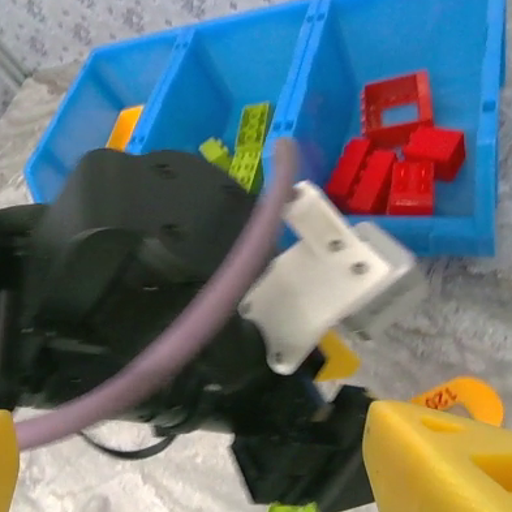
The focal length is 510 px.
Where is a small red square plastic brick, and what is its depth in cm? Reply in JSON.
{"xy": [438, 145], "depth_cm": 42.7}
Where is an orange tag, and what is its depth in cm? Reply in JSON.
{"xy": [473, 392], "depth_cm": 32.1}
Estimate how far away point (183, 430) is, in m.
0.233
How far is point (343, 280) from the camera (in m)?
0.223
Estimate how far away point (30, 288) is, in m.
0.178
